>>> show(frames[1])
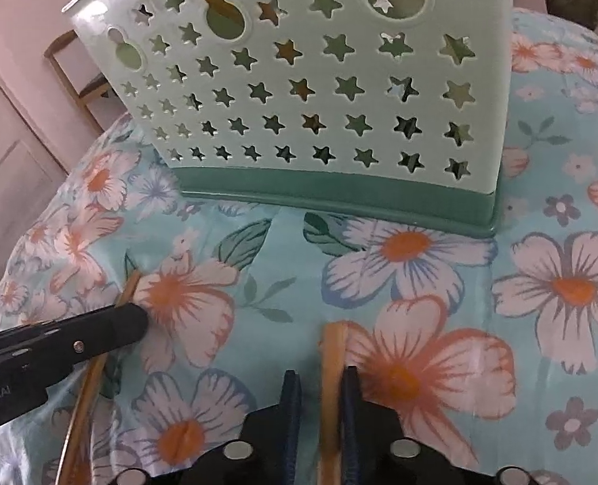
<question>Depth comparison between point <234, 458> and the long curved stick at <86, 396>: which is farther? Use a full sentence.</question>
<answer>Checking point <234, 458> against the long curved stick at <86, 396>, the farther from the camera turns out to be the long curved stick at <86, 396>.</answer>
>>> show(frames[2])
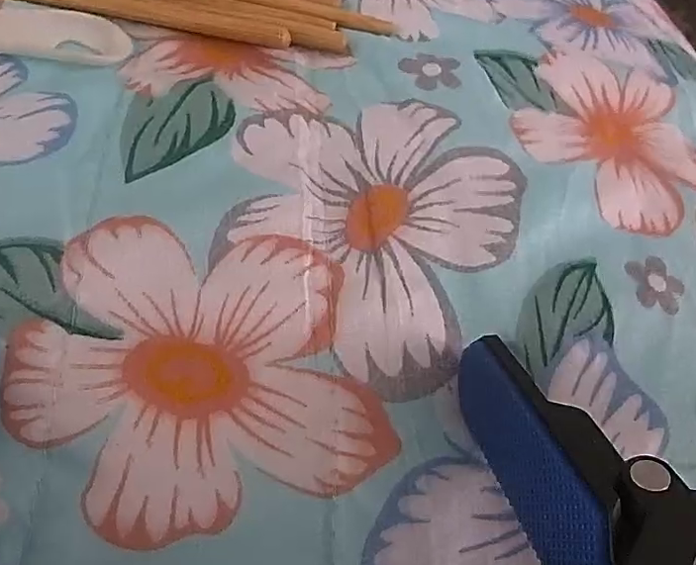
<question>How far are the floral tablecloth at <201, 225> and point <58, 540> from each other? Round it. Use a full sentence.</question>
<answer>distance from the floral tablecloth at <201, 225> to point <58, 540> is roughly 7 cm</answer>
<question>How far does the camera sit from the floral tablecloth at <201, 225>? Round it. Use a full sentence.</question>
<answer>The image puts the floral tablecloth at <201, 225> at a depth of 12 cm.</answer>
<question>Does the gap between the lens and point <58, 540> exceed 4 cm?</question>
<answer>yep</answer>
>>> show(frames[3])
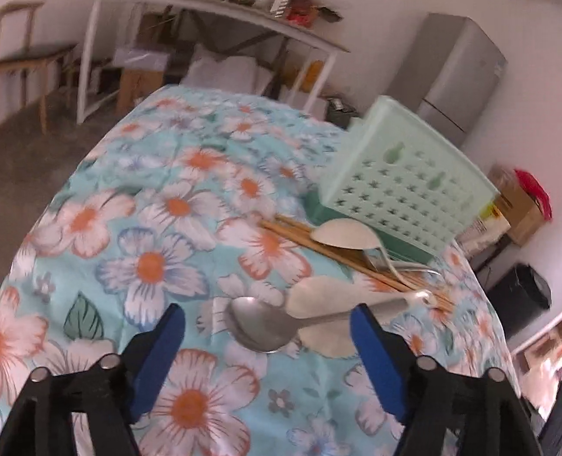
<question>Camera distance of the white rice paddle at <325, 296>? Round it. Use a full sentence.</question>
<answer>The white rice paddle at <325, 296> sits 19 cm from the camera.</answer>
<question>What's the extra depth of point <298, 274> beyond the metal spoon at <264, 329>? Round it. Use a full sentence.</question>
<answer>The difference in camera distance, point <298, 274> minus the metal spoon at <264, 329>, is 4 cm.</answer>
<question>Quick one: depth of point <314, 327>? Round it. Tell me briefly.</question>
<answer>The distance between the lens and point <314, 327> is 17 cm.</answer>
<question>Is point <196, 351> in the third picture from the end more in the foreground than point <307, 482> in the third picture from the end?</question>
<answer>nope</answer>
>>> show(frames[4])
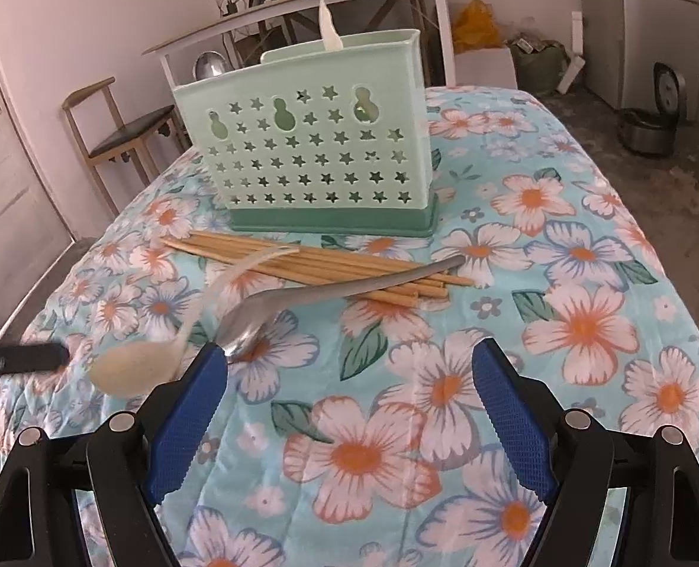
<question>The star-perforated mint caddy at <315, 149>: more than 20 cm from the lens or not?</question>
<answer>yep</answer>
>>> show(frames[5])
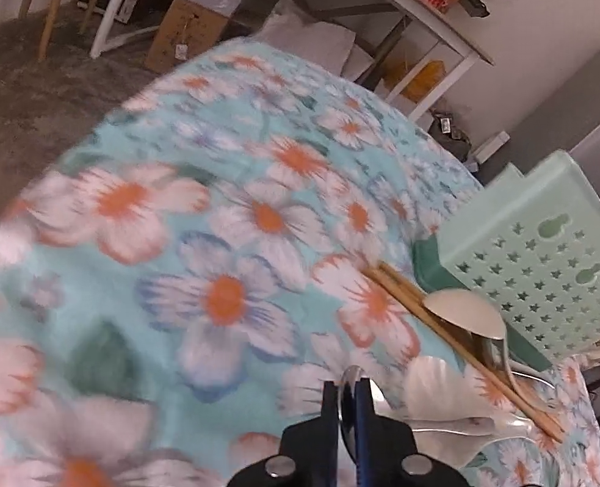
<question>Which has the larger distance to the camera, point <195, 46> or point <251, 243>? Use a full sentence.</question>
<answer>Comparing how far point <195, 46> and point <251, 243> are from the camera, the farther is point <195, 46>.</answer>
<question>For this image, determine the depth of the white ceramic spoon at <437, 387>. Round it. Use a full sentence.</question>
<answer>The z-distance from the camera to the white ceramic spoon at <437, 387> is 18 cm.</answer>
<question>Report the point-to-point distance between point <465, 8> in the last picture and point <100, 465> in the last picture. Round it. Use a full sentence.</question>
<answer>A string stretched from point <465, 8> in the last picture to point <100, 465> in the last picture would measure 241 cm.</answer>
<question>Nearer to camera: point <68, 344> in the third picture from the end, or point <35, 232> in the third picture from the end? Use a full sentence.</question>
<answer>Depth-wise, of point <68, 344> in the third picture from the end and point <35, 232> in the third picture from the end, the nearer is point <68, 344> in the third picture from the end.</answer>
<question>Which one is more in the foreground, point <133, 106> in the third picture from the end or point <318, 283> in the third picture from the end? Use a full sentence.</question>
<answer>Between point <318, 283> in the third picture from the end and point <133, 106> in the third picture from the end, the nearer to the camera turns out to be point <318, 283> in the third picture from the end.</answer>
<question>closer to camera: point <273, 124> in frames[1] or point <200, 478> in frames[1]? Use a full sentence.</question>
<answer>Out of point <273, 124> in frames[1] and point <200, 478> in frames[1], closest to the camera is point <200, 478> in frames[1].</answer>
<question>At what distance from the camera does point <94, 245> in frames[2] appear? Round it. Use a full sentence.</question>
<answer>Seen from the camera, point <94, 245> in frames[2] lies at a depth of 11 cm.</answer>
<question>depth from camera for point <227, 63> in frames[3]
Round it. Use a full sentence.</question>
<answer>The distance from the camera to point <227, 63> in frames[3] is 131 cm.</answer>
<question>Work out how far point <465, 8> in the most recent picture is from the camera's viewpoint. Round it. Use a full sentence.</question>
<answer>Point <465, 8> in the most recent picture appears at a camera distance of 173 cm.</answer>
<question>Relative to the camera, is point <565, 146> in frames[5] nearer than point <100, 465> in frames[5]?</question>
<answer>nope</answer>
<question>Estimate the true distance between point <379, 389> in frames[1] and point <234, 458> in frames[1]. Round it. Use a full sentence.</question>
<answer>The straight-line distance between point <379, 389> in frames[1] and point <234, 458> in frames[1] is 6 cm.</answer>
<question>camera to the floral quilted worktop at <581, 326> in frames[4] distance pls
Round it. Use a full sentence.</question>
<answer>Seen from the camera, the floral quilted worktop at <581, 326> in frames[4] lies at a depth of 17 cm.</answer>
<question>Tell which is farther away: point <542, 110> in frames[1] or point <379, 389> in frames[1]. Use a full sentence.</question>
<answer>Between point <379, 389> in frames[1] and point <542, 110> in frames[1], the one that lies farther from the camera is point <542, 110> in frames[1].</answer>
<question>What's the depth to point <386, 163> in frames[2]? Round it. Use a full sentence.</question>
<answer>From where the picture was taken, point <386, 163> in frames[2] is about 14 cm away.</answer>
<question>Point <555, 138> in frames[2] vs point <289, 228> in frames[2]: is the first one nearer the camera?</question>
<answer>nope</answer>
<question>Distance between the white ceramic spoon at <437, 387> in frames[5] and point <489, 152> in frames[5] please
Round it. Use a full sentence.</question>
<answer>Taking depth into account, the white ceramic spoon at <437, 387> in frames[5] and point <489, 152> in frames[5] are 234 cm apart.</answer>
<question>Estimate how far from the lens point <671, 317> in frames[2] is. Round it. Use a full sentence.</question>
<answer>From where the picture was taken, point <671, 317> in frames[2] is about 13 cm away.</answer>
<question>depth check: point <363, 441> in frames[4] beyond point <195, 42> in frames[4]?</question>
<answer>nope</answer>
